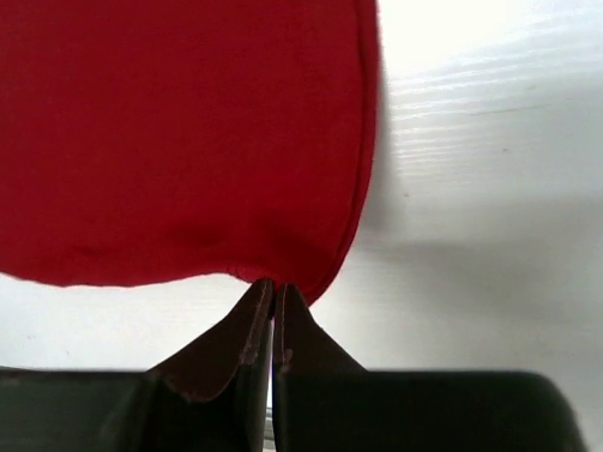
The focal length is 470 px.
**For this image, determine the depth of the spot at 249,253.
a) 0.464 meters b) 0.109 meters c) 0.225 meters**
c

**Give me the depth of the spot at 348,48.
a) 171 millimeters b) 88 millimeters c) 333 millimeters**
a

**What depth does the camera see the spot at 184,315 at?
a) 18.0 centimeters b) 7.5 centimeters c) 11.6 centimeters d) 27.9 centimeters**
d

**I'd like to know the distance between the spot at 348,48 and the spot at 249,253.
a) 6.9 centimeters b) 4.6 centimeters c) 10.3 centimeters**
c

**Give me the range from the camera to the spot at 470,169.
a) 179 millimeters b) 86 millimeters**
a

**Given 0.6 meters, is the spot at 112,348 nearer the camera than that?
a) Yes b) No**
a

